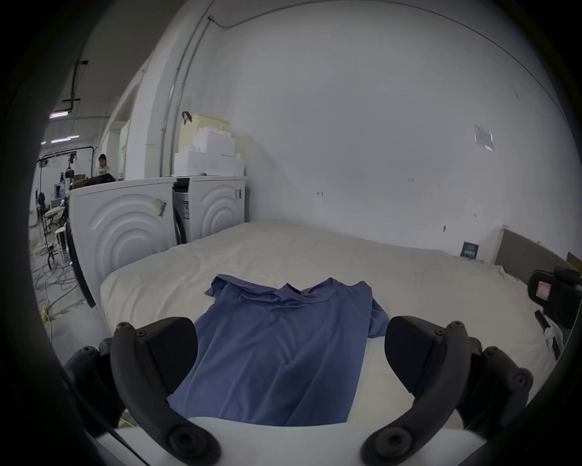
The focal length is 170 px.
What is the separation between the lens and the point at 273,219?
140.0 cm

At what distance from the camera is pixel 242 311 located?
0.40 metres

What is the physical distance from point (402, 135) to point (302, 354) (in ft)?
4.36

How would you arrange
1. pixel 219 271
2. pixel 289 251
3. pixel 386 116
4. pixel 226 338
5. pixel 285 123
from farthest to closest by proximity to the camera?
1. pixel 285 123
2. pixel 386 116
3. pixel 289 251
4. pixel 219 271
5. pixel 226 338

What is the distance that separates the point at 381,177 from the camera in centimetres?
103.6

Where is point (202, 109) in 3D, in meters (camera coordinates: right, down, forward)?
(-1.042, -1.458, 1.487)

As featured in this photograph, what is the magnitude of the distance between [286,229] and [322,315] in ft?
2.58

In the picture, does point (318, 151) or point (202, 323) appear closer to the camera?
point (202, 323)

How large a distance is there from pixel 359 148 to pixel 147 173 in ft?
5.96

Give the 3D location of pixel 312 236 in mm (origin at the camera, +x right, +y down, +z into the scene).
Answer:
(125, 16, 1045)

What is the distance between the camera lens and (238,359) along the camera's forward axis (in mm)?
267

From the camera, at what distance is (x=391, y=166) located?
990 millimetres

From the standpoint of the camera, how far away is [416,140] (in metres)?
0.86

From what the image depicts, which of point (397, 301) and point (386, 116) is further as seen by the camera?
point (386, 116)

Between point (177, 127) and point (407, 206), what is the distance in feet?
7.22

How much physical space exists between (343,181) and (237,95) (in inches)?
53.77

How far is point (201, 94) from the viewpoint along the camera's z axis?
54.14 inches

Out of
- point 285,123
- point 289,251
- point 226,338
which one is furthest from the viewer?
point 285,123

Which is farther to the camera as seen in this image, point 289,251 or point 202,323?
point 289,251

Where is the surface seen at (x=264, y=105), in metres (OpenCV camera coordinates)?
(-0.242, -1.130, 1.227)

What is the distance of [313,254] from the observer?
779mm

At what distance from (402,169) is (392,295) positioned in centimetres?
90.8

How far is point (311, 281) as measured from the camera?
21.96 inches
